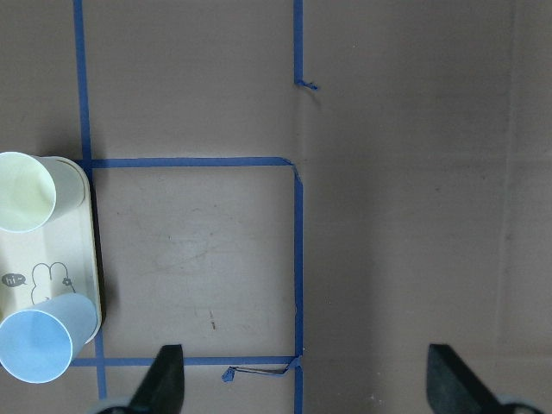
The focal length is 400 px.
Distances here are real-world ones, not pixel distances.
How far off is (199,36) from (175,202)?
18.4cm

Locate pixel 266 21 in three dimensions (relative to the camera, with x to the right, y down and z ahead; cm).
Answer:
(-1.4, -20.1, 43.2)

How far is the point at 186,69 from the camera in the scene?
1.437 ft

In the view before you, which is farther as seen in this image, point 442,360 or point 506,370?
point 506,370

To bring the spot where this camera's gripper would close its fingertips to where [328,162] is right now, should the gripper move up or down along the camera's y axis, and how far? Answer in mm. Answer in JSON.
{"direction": "up", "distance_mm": 108}

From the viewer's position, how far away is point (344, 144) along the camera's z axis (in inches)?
17.72

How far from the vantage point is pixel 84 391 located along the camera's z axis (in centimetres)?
48.9

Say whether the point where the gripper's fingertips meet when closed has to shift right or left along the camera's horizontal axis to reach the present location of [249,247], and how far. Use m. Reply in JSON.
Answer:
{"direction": "left", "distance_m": 0.047}

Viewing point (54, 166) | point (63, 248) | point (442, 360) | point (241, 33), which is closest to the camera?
point (442, 360)

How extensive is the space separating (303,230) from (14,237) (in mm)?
338

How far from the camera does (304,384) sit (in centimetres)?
48.7

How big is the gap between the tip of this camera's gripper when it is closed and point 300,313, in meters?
0.32

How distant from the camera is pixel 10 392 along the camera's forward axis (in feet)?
1.61

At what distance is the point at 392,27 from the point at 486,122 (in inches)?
5.92

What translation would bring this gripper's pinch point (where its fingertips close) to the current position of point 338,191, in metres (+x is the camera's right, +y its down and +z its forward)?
(0.056, -0.075, 0.297)

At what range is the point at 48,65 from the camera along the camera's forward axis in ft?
1.43

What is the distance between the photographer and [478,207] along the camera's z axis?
461 mm

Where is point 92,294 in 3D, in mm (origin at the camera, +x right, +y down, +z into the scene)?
(-221, 104, 472)

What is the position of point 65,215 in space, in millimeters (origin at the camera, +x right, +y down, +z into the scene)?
(-248, 10, 460)

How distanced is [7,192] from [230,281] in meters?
0.27

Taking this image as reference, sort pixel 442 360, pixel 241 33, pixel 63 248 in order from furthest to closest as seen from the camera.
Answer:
pixel 63 248
pixel 241 33
pixel 442 360

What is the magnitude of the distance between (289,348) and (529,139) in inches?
14.51

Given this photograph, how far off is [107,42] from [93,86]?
50 millimetres

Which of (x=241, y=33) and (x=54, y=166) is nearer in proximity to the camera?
(x=54, y=166)

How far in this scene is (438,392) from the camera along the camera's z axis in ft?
0.45

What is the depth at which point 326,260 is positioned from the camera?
46.7 cm
